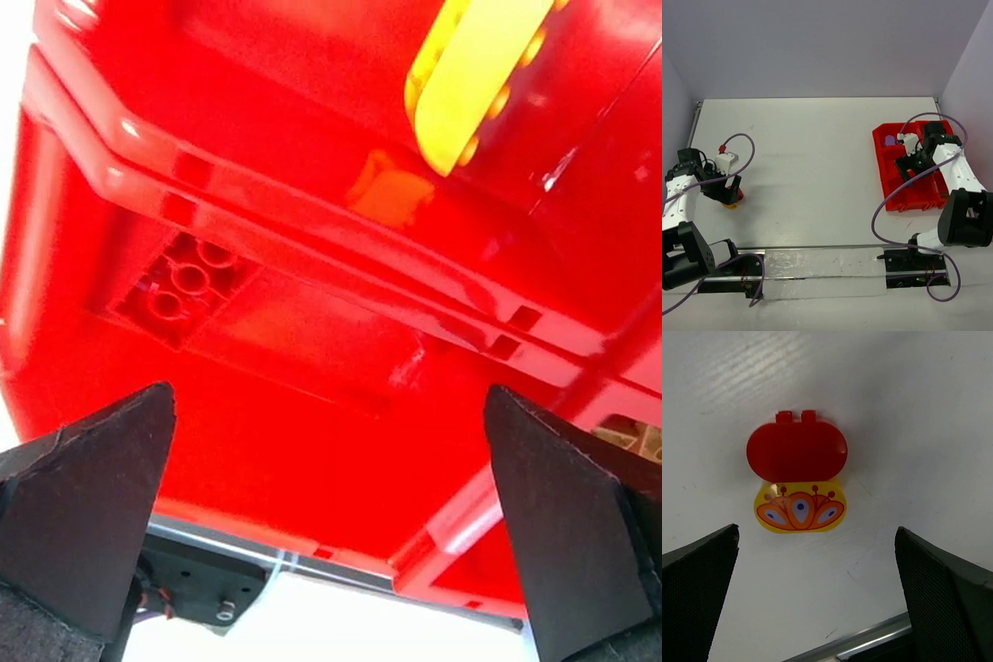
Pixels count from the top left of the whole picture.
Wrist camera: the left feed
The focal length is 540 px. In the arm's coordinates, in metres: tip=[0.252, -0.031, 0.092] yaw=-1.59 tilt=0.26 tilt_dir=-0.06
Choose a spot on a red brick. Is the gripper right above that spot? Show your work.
Red brick: at (177, 283)
Spot straight below the gripper: (333, 260)
Offset right in the image: about -0.056 m
Offset up in the image: about 0.003 m
Image right, in the arm's axes = (cos(yaw), sin(yaw)) = (cos(-1.59), sin(-1.59)) = (-0.019, -1.000)
Image up, in the arm's axes = (-sin(yaw), cos(yaw)) = (1.000, -0.019)
Move = offset right * image right + offset up * image up = -0.056 * (-0.019, -1.000) + 0.003 * (1.000, -0.019) = (0.004, 0.056) m
New position = tip + move = (0.252, -0.031) + (0.004, 0.056) = (0.256, 0.025) m
Distance to move = sqrt(0.004^2 + 0.056^2) = 0.056 m
Lined up (within 0.02 m)? 0.056 >= 0.02, so no
